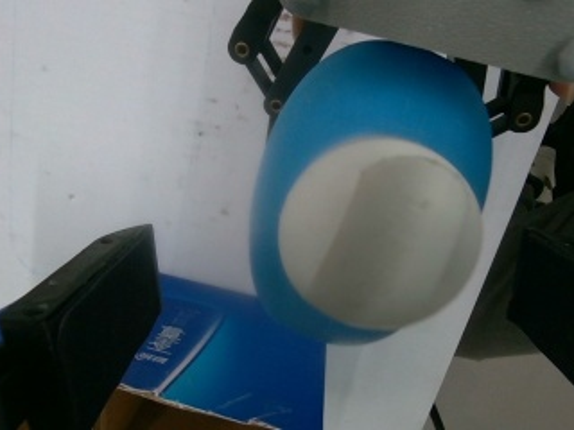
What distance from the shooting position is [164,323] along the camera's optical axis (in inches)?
12.41

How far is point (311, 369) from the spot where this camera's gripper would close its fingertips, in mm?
215

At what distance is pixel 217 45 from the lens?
0.341m

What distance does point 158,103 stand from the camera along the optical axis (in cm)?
35.9

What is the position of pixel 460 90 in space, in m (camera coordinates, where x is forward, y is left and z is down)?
(0.070, -0.032, -0.023)

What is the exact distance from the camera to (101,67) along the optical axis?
1.170 ft

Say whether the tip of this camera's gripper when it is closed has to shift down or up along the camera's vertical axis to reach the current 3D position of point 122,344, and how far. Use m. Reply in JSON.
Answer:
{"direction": "down", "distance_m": 0.024}

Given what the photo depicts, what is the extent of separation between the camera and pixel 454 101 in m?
0.069

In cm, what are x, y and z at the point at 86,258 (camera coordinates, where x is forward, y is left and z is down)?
(9.4, 4.8, 1.1)

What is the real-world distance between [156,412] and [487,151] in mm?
372

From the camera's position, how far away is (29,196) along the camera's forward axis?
15.59 inches

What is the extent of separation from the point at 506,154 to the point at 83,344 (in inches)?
14.11

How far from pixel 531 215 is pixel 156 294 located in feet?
1.724

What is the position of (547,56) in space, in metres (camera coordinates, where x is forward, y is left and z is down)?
(0.055, -0.037, -0.023)

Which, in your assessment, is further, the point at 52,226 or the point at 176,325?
the point at 52,226

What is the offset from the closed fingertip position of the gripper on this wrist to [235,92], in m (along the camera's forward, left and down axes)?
(0.236, 0.058, -0.118)

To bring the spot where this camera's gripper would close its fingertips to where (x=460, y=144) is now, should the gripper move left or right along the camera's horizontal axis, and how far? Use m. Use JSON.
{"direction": "right", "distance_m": 0.019}

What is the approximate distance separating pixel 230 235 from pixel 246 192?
0.153 ft

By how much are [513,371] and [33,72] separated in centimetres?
127.4

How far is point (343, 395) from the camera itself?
16.46 inches

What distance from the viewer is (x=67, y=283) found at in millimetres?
83

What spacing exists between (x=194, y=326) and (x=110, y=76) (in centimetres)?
23.8

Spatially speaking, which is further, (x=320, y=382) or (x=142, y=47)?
(x=142, y=47)

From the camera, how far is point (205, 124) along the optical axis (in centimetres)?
36.0

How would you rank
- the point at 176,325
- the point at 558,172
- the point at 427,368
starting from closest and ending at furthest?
the point at 176,325 → the point at 427,368 → the point at 558,172

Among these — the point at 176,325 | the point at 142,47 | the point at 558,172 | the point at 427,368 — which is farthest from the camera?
the point at 558,172

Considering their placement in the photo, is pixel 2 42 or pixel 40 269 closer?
pixel 2 42
